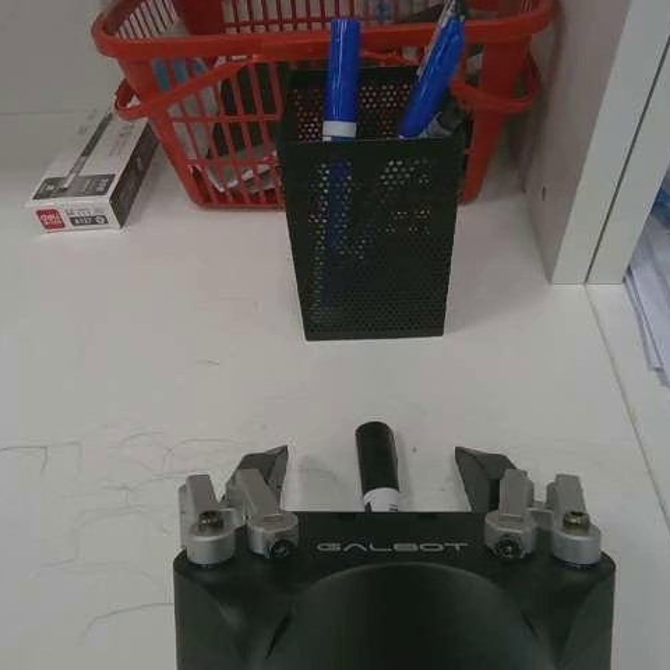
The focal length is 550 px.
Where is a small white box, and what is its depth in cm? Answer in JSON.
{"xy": [92, 170], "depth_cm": 37.6}
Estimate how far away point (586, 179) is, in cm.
25.7
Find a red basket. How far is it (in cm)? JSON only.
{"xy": [201, 84], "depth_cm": 28.3}
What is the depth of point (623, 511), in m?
0.216
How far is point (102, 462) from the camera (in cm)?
24.5
